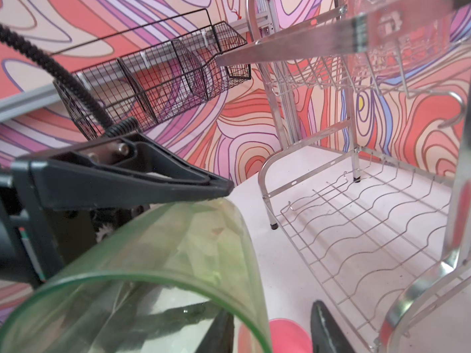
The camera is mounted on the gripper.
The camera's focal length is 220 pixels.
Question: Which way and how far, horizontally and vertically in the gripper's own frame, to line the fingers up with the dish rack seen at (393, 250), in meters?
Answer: Right by 0.211 meters, down by 0.169 meters

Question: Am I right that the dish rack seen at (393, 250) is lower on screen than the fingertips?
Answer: No

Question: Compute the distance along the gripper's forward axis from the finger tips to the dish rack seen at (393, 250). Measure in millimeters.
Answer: 222 millimeters

